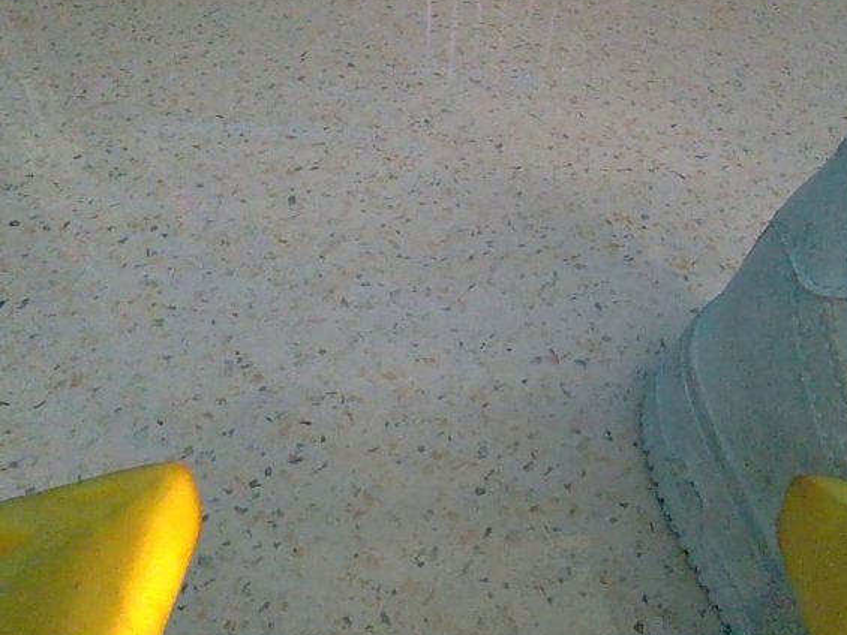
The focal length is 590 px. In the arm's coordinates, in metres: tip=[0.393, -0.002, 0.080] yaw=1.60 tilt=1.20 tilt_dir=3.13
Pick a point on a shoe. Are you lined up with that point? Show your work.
Shoe: pixel (817, 367)
Spot straight below the gripper: (460, 612)
Offset right in the picture ≈ 0.059 m
Offset up in the picture ≈ 0.024 m
Picture right, in the arm's axes = (cos(yaw), sin(yaw)) = (cos(1.60), sin(1.60)) = (-0.029, 1.000)
Picture up, in the arm's axes = (-sin(yaw), cos(yaw)) = (-1.000, -0.029)
Move = offset right × picture right + offset up × picture up = 0.059 × (-0.029, 1.000) + 0.024 × (-1.000, -0.029) = (-0.026, 0.058) m
New position = tip + move = (0.393, -0.002) + (-0.026, 0.058) = (0.367, 0.056) m
Length of the move = √((-0.026)² + 0.058²) = 0.064 m
Lined up (within 0.02 m)? 0.064 ≥ 0.02, so no
